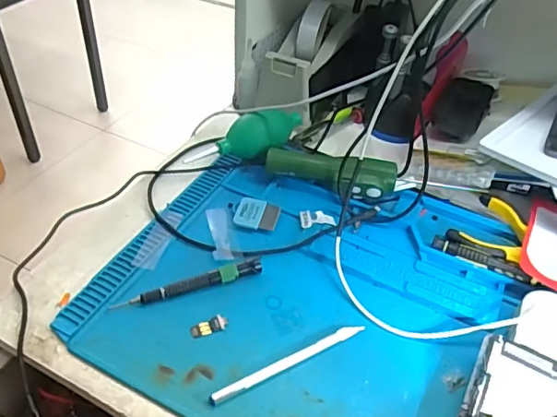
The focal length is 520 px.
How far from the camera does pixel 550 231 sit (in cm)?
50.9

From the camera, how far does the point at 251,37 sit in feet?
2.05

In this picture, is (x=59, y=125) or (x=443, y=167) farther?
(x=59, y=125)

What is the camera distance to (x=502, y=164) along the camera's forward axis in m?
0.53

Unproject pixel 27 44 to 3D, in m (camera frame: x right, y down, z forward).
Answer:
(-0.879, -0.573, 1.805)

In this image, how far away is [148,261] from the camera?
47.4 centimetres

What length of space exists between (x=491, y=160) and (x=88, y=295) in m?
0.41

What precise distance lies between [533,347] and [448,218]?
0.573ft

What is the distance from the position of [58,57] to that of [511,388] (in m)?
1.90

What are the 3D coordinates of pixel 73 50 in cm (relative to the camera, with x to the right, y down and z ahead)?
(-74.0, -57.1, 186.2)

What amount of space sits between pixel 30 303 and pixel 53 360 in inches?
2.28

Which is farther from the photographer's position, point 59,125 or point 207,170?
point 59,125

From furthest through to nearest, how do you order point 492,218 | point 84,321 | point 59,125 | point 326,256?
point 59,125, point 492,218, point 326,256, point 84,321

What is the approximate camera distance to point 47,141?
1.72 m

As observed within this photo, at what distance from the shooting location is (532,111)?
59.6 cm

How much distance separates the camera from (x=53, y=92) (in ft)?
6.18

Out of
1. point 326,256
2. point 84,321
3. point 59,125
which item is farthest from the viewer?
point 59,125

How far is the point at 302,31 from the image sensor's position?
0.64m

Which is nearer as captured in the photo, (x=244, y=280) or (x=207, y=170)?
(x=244, y=280)

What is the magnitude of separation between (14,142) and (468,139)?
1470mm

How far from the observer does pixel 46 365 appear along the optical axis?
0.40 meters

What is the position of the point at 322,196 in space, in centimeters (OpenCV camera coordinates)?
(4.7, -1.2, 55.1)

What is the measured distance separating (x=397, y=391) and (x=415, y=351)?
0.04 meters
